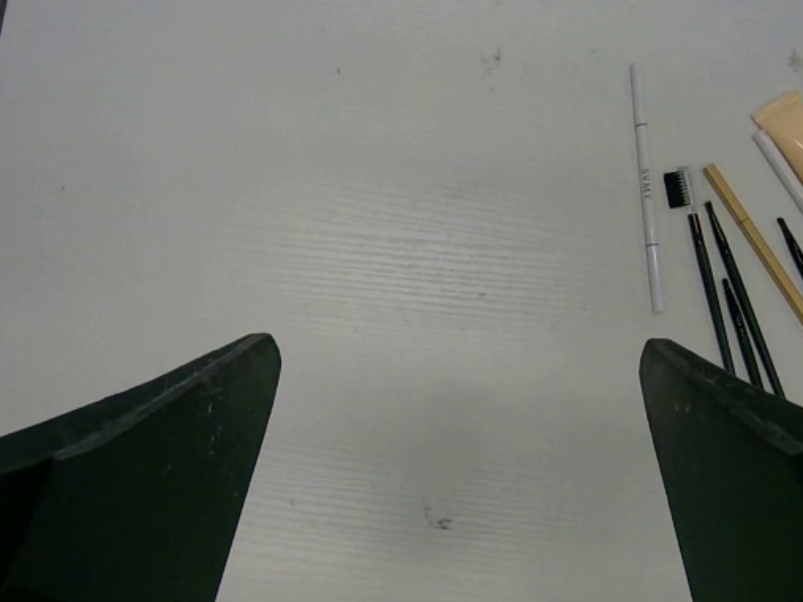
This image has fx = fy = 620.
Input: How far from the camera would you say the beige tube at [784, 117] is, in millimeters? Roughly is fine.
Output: 373 mm.
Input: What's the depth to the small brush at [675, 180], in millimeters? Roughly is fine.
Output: 372 mm.
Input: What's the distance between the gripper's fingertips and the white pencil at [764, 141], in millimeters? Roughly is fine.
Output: 305 mm.
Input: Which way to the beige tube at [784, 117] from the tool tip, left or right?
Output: Right.
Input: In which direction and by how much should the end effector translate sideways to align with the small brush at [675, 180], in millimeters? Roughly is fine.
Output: Right 121 mm.
